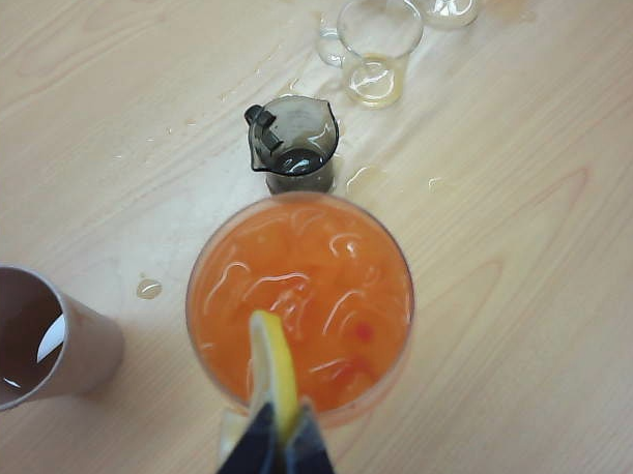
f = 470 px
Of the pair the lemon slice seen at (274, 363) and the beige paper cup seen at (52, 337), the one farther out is the beige paper cup.
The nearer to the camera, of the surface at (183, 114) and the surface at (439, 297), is the surface at (439, 297).
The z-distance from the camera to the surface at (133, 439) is 308 millimeters.
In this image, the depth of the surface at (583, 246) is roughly 339 millimeters.
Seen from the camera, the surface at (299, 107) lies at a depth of 321 millimeters.
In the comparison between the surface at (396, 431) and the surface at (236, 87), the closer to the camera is the surface at (396, 431).
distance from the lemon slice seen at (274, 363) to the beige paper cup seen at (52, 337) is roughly 266 millimeters
